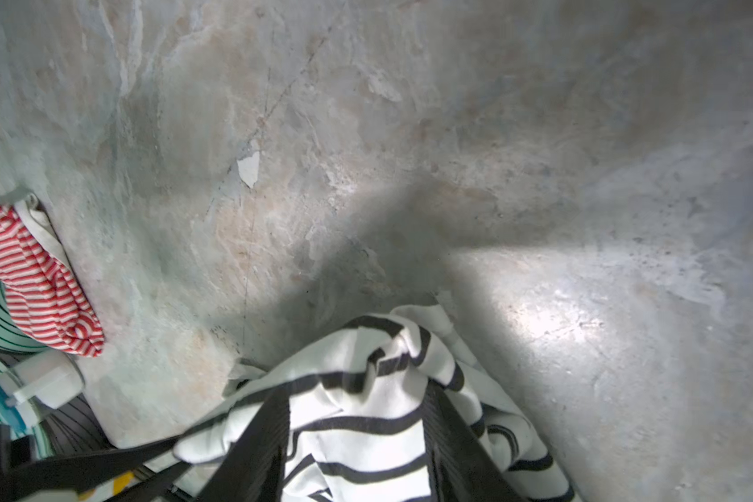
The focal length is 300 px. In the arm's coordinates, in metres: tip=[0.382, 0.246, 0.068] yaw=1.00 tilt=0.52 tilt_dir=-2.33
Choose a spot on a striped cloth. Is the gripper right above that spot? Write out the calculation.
Striped cloth: pixel (49, 309)
Where the gripper would land: (411, 301)
Error right in the image ≈ -0.410 m
Error up in the image ≈ -0.121 m
Image right, in the arm's axes = (cos(yaw), sin(yaw)) = (cos(1.00), sin(1.00)) = (0.540, 0.841)
Image up, in the arm's axes = (-sin(yaw), cos(yaw)) = (-0.841, 0.540)
Move = error right · image right + error up · image up = -0.410 · (0.540, 0.841) + (-0.121) · (-0.841, 0.540) = (-0.120, -0.410) m
Goal = tip + move = (0.382, 0.246) + (-0.120, -0.410) = (0.262, -0.164) m
Length of the move = √((-0.120)² + (-0.410)²) = 0.427 m
Lined up (within 0.02 m)? 0.427 ≥ 0.02, so no
